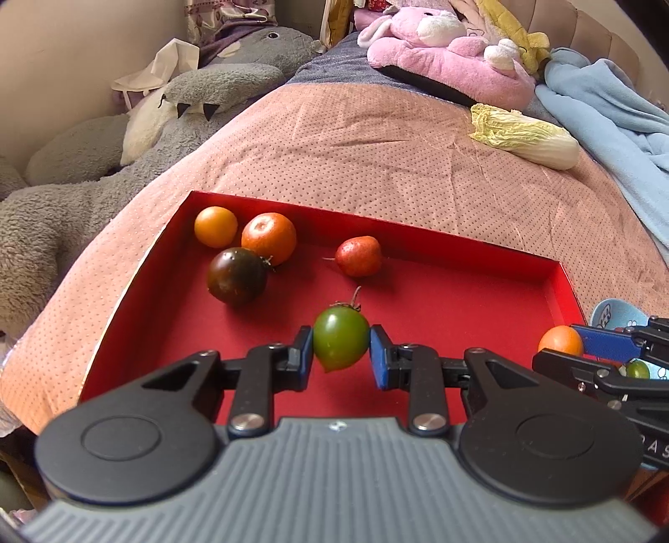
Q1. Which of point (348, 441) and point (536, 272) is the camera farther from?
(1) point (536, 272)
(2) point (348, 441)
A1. 1

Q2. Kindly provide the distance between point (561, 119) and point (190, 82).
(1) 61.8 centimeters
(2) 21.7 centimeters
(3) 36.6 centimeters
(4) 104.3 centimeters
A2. 4

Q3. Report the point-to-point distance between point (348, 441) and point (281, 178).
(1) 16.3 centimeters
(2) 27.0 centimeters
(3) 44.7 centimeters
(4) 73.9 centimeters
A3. 2

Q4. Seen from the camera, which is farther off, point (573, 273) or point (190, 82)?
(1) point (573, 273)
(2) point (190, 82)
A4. 2

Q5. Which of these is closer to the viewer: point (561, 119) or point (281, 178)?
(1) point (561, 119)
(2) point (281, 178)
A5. 2

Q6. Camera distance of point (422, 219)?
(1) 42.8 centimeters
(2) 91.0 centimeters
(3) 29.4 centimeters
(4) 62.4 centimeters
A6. 3

